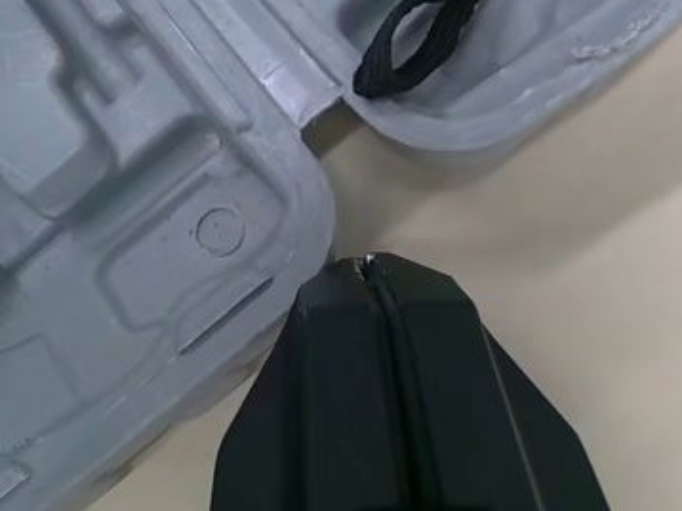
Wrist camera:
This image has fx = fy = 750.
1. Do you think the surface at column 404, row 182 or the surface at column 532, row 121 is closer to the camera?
The surface at column 532, row 121.
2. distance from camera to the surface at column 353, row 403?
Approx. 6.6 centimeters.
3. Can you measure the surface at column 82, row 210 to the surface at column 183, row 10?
Approx. 3.5 centimeters.
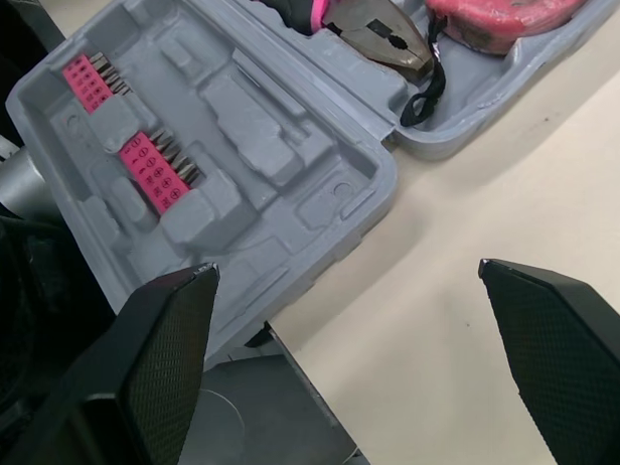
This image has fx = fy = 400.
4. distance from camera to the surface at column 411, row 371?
Approx. 13.9 centimeters.
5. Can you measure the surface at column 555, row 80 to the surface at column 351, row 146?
Approx. 8.8 centimeters.
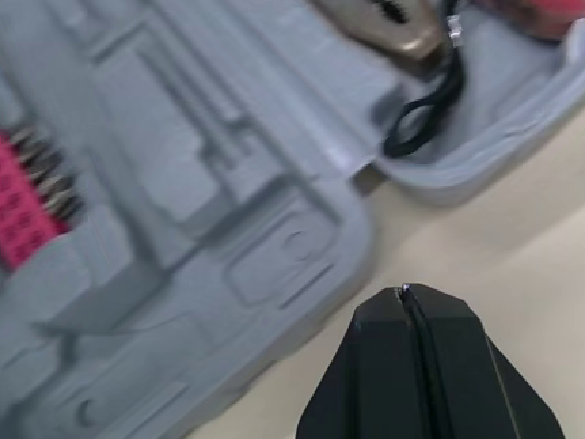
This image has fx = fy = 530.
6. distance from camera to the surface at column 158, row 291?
Approx. 14.5 centimeters.
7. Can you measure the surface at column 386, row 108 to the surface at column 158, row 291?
Approx. 7.7 centimeters.
